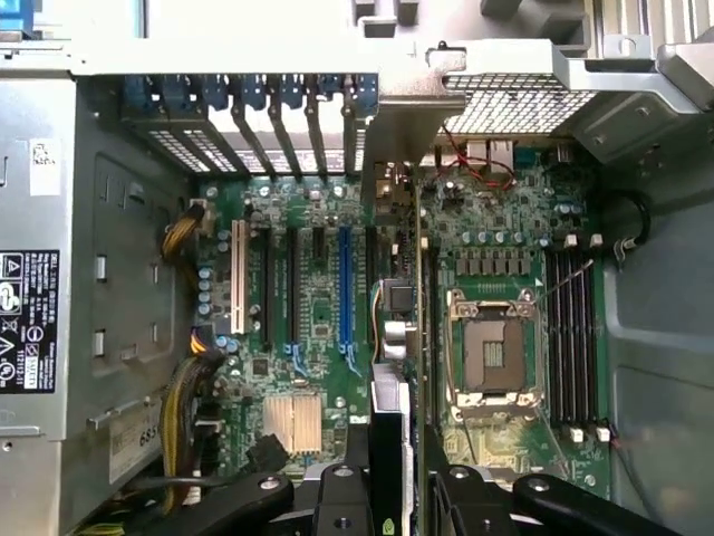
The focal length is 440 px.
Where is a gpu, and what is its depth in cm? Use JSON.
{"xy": [387, 442], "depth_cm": 12.4}
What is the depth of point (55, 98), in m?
0.20
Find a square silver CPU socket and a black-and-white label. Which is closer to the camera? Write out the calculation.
Square silver CPU socket: at (492, 356), depth ≈ 34.4 cm
Black-and-white label: at (27, 318), depth ≈ 19.5 cm
Comparison: 19.5 < 34.4
Closer: black-and-white label
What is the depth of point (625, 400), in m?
0.33
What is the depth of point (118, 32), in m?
0.34
